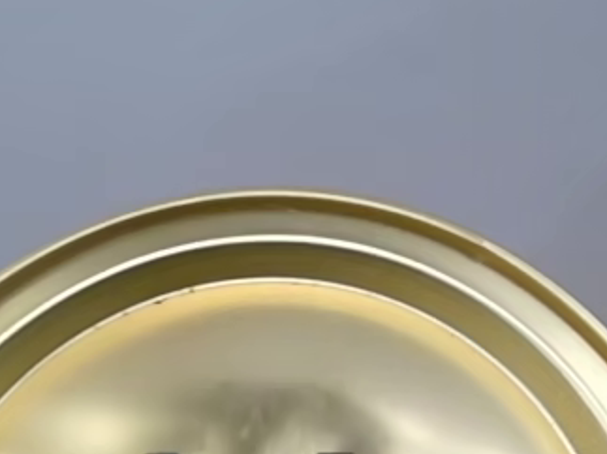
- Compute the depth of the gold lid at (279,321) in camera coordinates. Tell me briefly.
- The gold lid at (279,321) is at a depth of 15 centimetres.
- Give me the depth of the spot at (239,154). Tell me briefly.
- Along the camera's viewing axis, the spot at (239,154) is 40 centimetres out.
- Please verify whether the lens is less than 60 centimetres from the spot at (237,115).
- yes
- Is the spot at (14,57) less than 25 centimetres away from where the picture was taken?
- no
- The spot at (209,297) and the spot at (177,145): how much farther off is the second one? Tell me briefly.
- Depth-wise, the spot at (177,145) exceeds the spot at (209,297) by 24 centimetres.
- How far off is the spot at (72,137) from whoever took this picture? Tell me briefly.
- From the viewpoint of this photo, the spot at (72,137) is 39 centimetres away.
